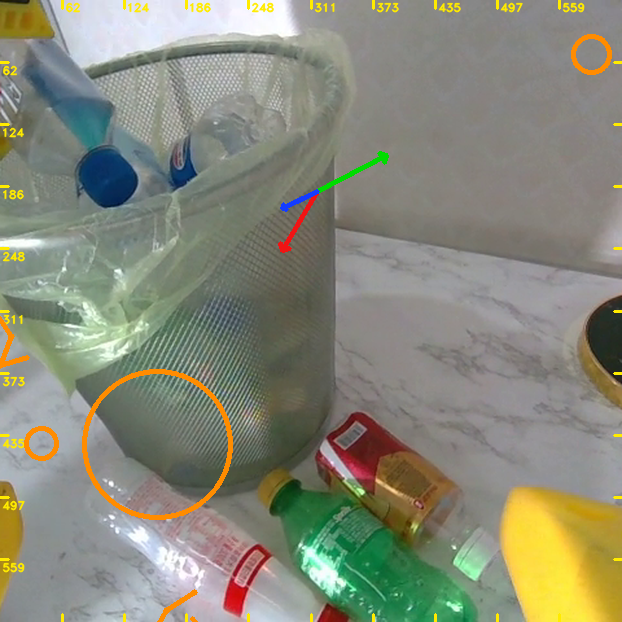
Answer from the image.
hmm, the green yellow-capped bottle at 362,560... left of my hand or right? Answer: Pretty sure it's right.
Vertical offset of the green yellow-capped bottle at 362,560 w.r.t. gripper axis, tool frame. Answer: You need 19.7 cm down.
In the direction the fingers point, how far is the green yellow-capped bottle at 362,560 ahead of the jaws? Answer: About 15.3 cm, forward only.
